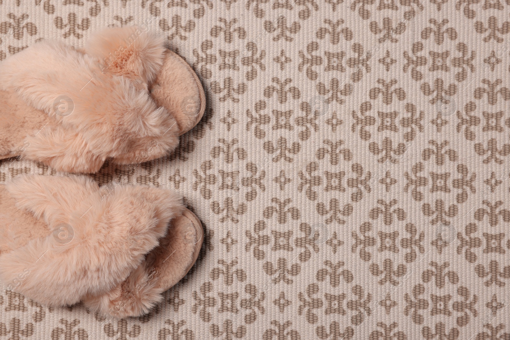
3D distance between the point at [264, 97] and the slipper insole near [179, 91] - 8.0 centimeters
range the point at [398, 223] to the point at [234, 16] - 25.2 centimeters
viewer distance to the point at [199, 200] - 42.9 centimeters
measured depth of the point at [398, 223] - 43.2 centimeters
